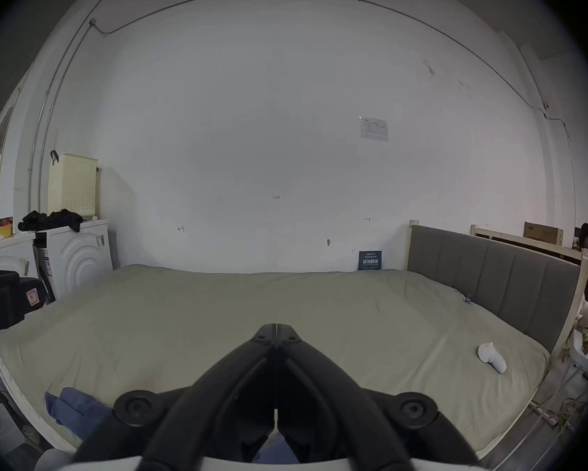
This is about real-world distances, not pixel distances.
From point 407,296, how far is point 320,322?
0.469 metres

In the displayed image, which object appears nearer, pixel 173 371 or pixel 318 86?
pixel 173 371

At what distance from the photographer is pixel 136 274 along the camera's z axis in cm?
94.5

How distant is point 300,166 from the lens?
1.209 metres

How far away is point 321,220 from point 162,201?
108.7cm

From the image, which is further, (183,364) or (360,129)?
(360,129)

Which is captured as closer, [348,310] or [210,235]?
[348,310]

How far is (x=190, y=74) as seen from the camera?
1.030 m

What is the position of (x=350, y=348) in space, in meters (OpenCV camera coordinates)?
(0.169, 0.329, 0.512)

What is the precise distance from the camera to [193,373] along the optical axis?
37.3 cm

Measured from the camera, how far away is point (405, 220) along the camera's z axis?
4.310 feet

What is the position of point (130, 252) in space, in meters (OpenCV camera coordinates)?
(-1.231, 0.123, 1.173)

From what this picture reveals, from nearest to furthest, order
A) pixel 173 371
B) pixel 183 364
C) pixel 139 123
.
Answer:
pixel 173 371, pixel 183 364, pixel 139 123

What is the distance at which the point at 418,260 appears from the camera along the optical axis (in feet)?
3.701

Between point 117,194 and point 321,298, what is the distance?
63.22 inches

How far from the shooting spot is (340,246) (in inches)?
50.93

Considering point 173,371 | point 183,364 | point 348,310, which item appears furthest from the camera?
point 348,310

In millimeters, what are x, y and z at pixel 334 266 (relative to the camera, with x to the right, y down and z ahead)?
(274, 205, 1308)

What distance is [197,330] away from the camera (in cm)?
55.2

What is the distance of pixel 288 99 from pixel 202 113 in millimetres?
588

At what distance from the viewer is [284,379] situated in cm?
7.9

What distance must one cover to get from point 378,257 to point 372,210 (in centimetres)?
33.1

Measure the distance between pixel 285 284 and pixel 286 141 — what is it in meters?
0.865
